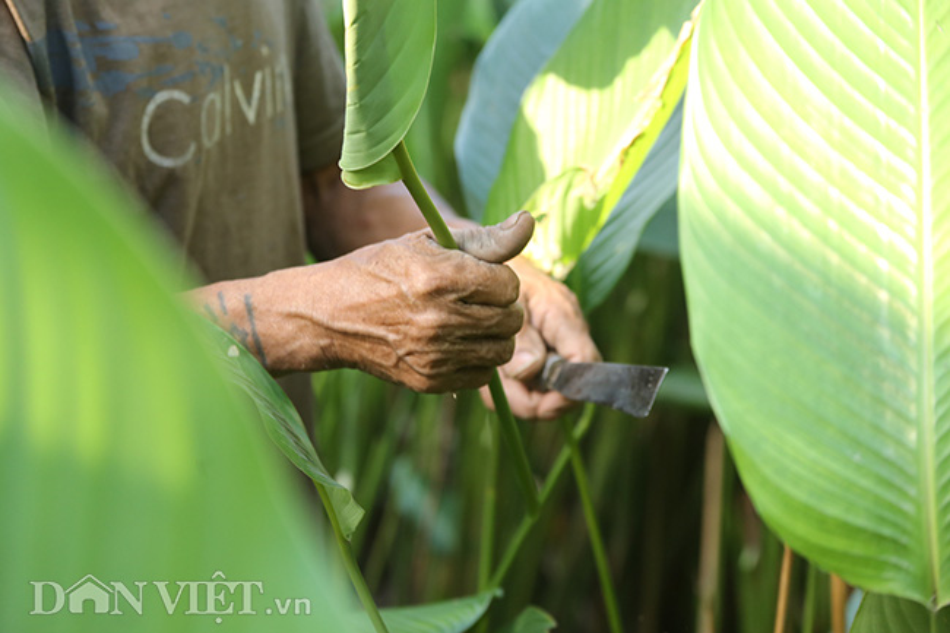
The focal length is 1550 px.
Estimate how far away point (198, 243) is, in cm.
123.2
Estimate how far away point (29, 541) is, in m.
0.540
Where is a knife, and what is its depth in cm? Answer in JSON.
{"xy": [604, 383], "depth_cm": 99.9}
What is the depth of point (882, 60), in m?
0.769
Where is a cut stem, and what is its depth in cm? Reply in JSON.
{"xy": [496, 380], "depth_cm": 93.2}
